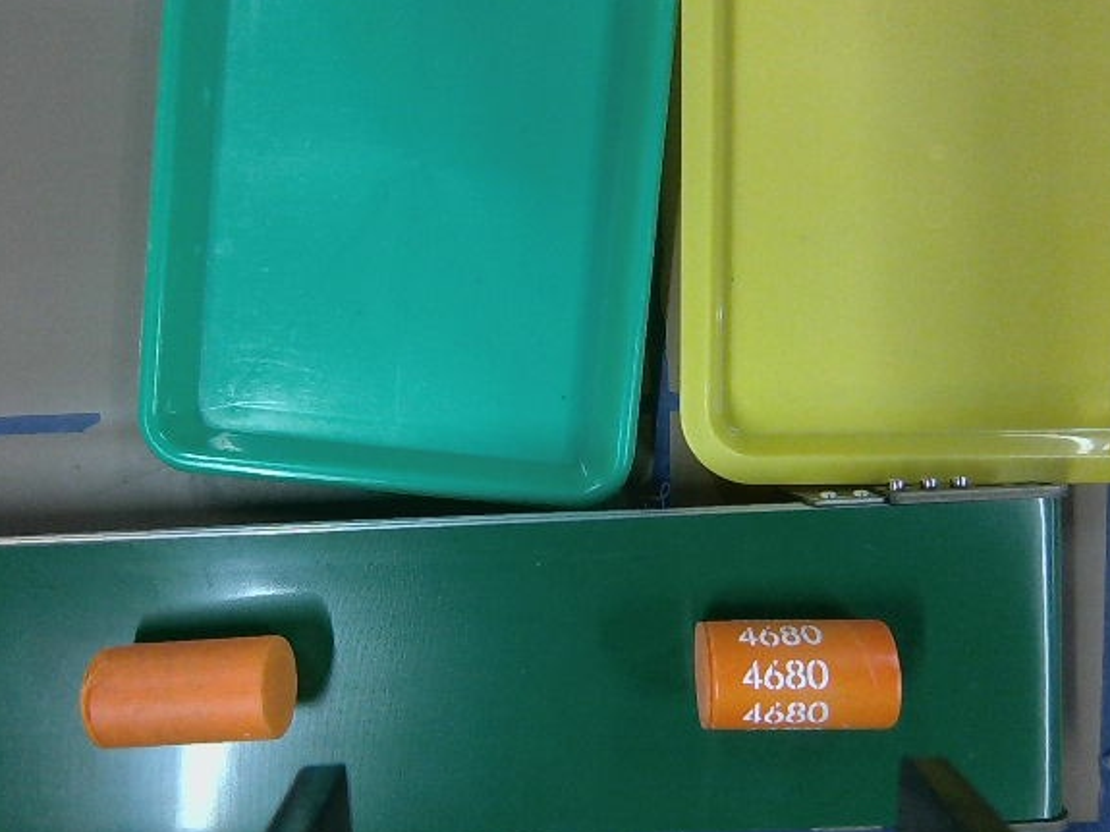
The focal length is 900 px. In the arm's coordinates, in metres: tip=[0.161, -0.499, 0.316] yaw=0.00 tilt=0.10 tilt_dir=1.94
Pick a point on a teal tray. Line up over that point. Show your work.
Teal tray: at (406, 182)
Going straight down, the gripper lands at: (598, 574)
Offset right in the picture ~ -0.095 m
Offset up in the picture ~ 0.197 m
Picture right, in the arm's axes = (cos(yaw), sin(yaw)) = (cos(0.00), sin(0.00)) = (1.000, 0.000)
Picture up, in the arm's axes = (-sin(yaw), cos(yaw)) = (0.000, 1.000)
Move = offset right * picture right + offset up * picture up = -0.095 * (1.000, 0.000) + 0.197 * (0.000, 1.000) = (-0.095, 0.197) m
New position = tip + move = (0.161, -0.499) + (-0.095, 0.197) = (0.066, -0.302) m
Length of the move = sqrt((-0.095)**2 + 0.197**2) = 0.219 m
Lined up before moving (within 0.02 m)? 0.219 >= 0.02, so no
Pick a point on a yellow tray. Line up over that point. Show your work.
Yellow tray: at (925, 176)
Going straight down, the gripper lands at: (598, 574)
Offset right in the picture ~ 0.170 m
Offset up in the picture ~ 0.192 m
Picture right, in the arm's axes = (cos(yaw), sin(yaw)) = (cos(0.00), sin(0.00)) = (1.000, 0.000)
Picture up, in the arm's axes = (-sin(yaw), cos(yaw)) = (0.000, 1.000)
Move = offset right * picture right + offset up * picture up = 0.170 * (1.000, 0.000) + 0.192 * (0.000, 1.000) = (0.170, 0.192) m
New position = tip + move = (0.161, -0.499) + (0.170, 0.192) = (0.331, -0.307) m
Length of the move = sqrt(0.170**2 + 0.192**2) = 0.256 m
Lined up before moving (within 0.02 m)? 0.256 >= 0.02, so no
